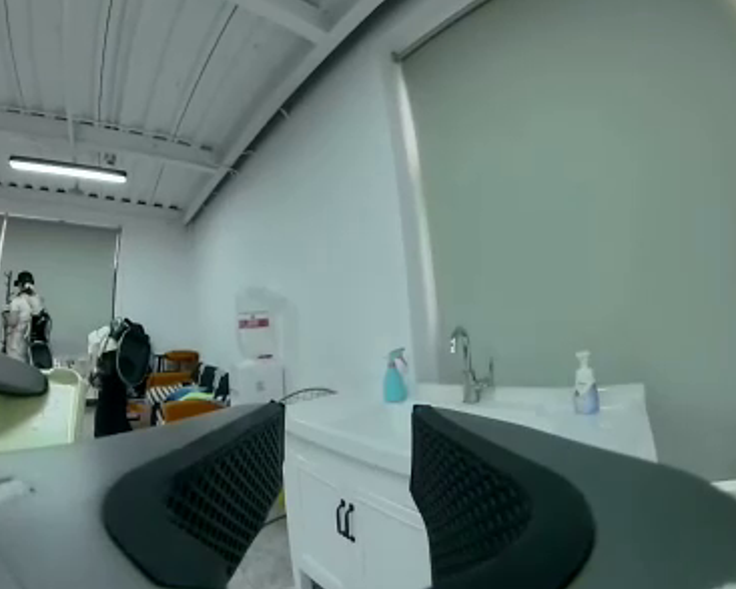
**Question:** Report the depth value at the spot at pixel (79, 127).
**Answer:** 177.3 cm

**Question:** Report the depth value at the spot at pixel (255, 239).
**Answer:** 233.6 cm

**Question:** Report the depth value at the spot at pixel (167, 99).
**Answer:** 183.9 cm

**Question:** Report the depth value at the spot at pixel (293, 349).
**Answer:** 186.0 cm

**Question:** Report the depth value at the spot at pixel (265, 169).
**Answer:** 227.4 cm

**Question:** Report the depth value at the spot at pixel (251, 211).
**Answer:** 243.6 cm

